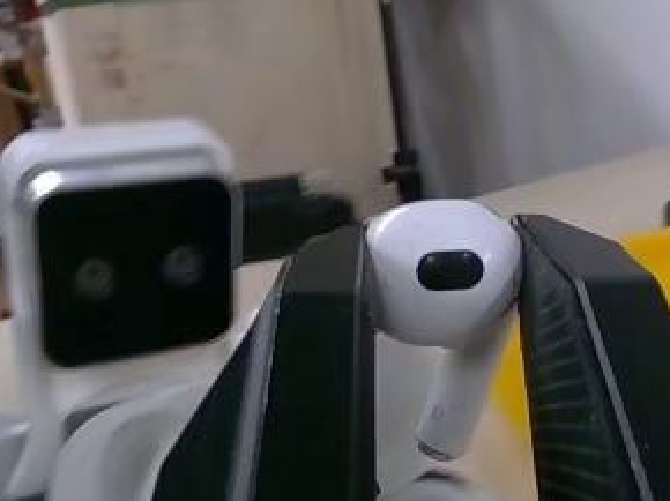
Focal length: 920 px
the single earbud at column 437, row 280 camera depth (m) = 0.095
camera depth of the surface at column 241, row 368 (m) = 0.073
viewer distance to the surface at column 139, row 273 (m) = 0.184
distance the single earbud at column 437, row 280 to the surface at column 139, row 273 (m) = 0.101
